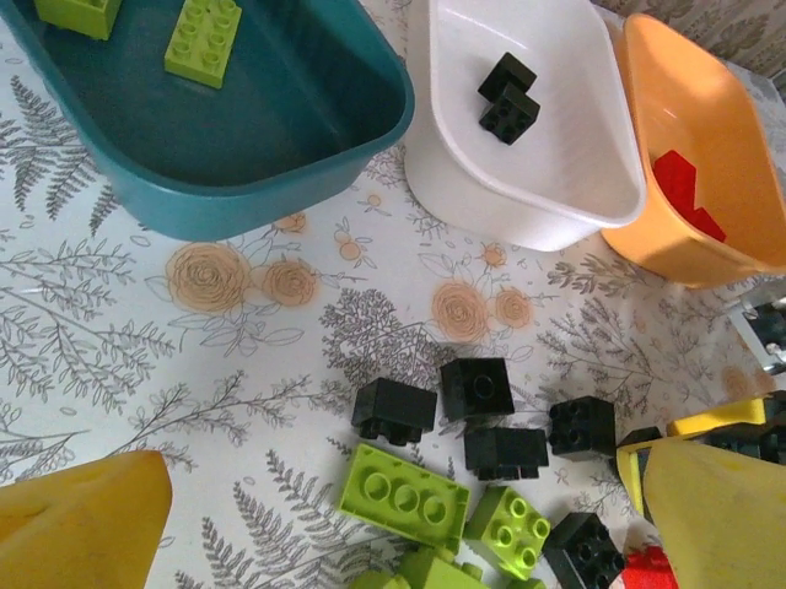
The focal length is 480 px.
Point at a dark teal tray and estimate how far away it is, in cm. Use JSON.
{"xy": [205, 162], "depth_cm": 26.1}
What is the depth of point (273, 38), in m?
0.31
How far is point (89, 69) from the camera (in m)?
0.25
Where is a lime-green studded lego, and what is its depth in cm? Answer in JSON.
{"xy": [203, 37], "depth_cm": 28.0}
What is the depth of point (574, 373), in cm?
31.8
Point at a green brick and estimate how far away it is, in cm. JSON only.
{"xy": [430, 567], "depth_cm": 20.2}
